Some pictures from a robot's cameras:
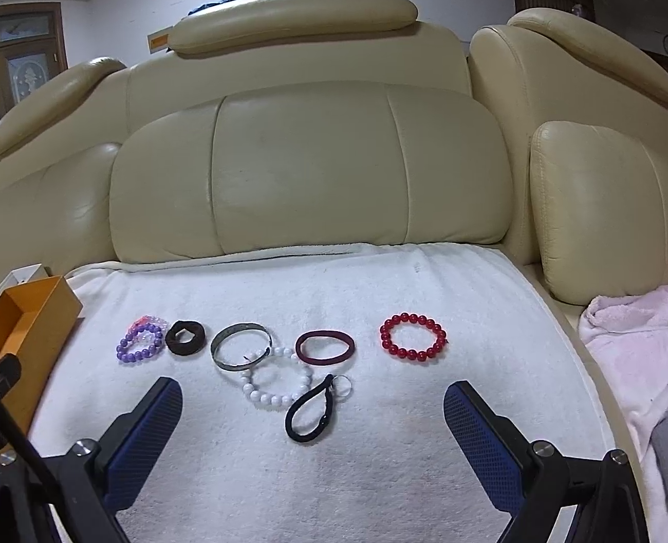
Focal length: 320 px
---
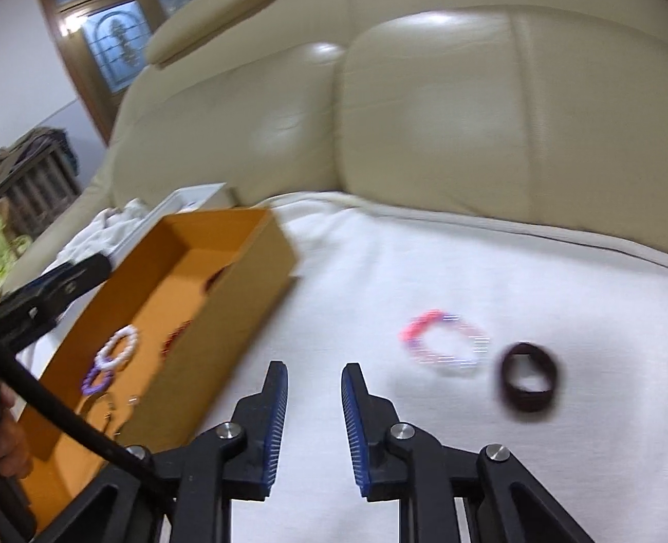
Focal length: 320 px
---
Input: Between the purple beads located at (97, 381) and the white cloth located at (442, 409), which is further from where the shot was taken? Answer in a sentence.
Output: The purple beads are further away.
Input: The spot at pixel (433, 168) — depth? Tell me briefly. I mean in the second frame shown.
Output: About 0.307 m from the camera.
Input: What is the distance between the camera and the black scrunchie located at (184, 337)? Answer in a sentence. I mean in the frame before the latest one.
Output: I'd say 0.312 m.
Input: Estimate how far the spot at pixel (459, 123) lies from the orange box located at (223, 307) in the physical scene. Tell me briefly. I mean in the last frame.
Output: Approximately 0.277 m.
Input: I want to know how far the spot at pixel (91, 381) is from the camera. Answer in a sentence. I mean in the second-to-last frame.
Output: I'd estimate 0.258 m.
